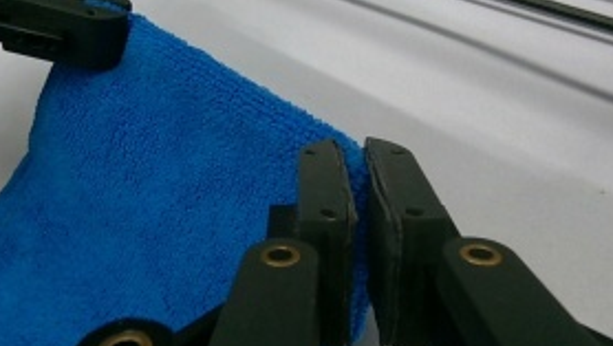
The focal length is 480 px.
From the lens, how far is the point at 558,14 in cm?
17.2

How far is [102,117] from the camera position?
0.178 meters

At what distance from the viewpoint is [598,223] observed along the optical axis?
135mm

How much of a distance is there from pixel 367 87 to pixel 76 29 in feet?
0.349

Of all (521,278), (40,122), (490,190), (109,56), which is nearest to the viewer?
(521,278)

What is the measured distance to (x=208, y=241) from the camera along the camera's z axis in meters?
0.145

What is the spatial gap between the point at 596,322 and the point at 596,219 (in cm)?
2.9

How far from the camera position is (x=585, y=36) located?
165 mm

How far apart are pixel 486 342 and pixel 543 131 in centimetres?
11.7

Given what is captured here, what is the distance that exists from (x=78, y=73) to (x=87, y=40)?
0.082 ft

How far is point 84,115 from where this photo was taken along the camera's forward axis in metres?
0.182

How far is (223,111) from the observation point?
0.147 metres

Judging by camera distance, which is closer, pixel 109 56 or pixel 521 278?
pixel 521 278

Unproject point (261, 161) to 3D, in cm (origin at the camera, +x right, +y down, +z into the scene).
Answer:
(-1.2, -0.3, 13.2)

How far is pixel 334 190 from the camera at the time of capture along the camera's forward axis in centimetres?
8.6

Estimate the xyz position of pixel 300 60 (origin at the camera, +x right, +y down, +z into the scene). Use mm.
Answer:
(-2, -49, 206)

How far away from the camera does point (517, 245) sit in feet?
0.459

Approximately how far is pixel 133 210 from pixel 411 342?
11.9 centimetres

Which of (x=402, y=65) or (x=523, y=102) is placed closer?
(x=523, y=102)

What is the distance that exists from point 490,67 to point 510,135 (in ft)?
0.099

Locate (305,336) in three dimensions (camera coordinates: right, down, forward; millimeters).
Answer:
(0, 19, 56)

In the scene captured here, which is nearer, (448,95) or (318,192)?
(318,192)

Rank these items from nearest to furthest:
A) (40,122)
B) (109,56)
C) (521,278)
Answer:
(521,278)
(109,56)
(40,122)
